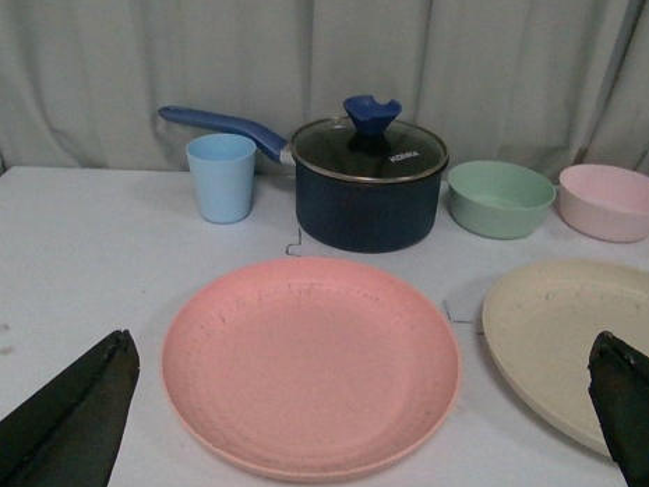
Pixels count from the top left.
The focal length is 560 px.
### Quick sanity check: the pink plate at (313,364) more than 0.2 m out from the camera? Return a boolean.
True

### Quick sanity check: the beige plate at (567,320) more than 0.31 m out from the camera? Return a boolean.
True

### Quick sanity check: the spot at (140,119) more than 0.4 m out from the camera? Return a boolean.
True

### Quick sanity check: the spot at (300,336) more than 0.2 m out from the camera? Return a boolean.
True

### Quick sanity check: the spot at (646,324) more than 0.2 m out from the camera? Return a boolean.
True

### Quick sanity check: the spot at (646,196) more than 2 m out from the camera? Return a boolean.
False

